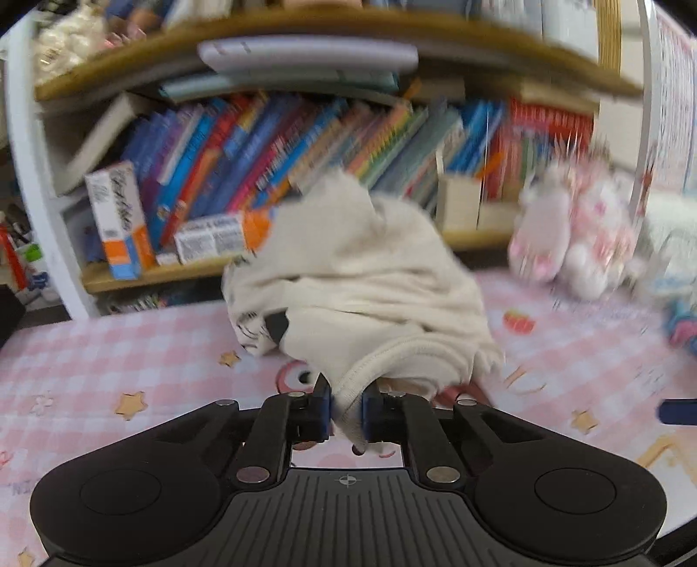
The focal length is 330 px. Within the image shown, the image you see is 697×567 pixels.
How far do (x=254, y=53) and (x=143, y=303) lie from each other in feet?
1.140

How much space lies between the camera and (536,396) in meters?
0.250

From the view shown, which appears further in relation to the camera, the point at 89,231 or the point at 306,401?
the point at 89,231

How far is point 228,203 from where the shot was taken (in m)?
0.402

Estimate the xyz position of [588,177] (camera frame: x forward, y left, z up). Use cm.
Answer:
(36.5, -36.0, 18.6)

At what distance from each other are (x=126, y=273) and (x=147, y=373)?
6.33 inches

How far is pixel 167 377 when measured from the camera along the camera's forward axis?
0.281 meters

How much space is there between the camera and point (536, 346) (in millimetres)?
302

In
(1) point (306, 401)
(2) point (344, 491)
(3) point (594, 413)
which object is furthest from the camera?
(3) point (594, 413)

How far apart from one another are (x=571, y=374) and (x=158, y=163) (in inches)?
21.44

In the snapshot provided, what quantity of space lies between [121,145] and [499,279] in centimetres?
55.9

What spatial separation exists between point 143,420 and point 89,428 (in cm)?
6.8

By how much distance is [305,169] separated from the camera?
0.410m

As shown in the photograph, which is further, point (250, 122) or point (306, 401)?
point (250, 122)

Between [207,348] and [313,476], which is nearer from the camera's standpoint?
[313,476]

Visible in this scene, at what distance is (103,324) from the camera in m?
0.351

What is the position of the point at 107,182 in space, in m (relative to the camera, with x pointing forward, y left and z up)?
(0.307, 0.305, 0.150)

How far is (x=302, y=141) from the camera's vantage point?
0.387 metres

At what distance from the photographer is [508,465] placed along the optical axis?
58 millimetres

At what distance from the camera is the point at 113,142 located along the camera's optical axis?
318 mm

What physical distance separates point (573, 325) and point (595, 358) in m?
0.058

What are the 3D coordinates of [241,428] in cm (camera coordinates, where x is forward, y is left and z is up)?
(8.6, 3.1, -3.7)

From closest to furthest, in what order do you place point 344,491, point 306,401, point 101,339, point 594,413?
point 344,491 → point 306,401 → point 594,413 → point 101,339
